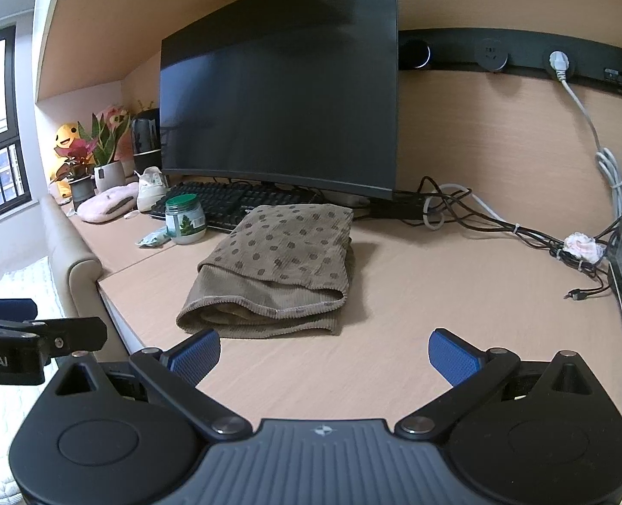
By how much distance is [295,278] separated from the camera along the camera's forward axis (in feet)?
1.149

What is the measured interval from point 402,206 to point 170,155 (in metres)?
0.702

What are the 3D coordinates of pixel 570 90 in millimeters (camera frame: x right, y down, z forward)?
(395, -254, 318)

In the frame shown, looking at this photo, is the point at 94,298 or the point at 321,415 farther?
the point at 94,298

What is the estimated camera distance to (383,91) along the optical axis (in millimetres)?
404

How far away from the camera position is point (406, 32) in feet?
1.652

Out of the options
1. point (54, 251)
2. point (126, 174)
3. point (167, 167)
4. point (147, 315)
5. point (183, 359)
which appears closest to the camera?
point (183, 359)

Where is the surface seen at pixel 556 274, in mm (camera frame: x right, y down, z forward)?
(383, 32, 389)

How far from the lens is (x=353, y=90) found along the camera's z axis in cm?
43.4

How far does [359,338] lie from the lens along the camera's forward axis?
1.046 ft

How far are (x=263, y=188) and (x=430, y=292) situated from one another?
43.3cm

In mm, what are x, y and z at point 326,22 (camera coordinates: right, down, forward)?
(21, -379, 422)

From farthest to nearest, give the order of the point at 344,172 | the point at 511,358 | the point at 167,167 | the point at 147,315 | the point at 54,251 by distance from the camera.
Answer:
the point at 167,167, the point at 54,251, the point at 344,172, the point at 147,315, the point at 511,358

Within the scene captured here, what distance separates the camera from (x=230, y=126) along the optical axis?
2.136ft

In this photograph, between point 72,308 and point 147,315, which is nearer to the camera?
point 147,315

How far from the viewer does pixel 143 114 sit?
4.201 feet

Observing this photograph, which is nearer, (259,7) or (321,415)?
(321,415)

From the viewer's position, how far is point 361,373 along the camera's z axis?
27.3 cm

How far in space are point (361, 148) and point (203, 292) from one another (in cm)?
30.5

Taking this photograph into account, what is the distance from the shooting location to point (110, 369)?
77 mm

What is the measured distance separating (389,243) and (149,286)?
0.406 metres

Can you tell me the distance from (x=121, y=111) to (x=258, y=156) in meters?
1.850

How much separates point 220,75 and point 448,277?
25.06 inches
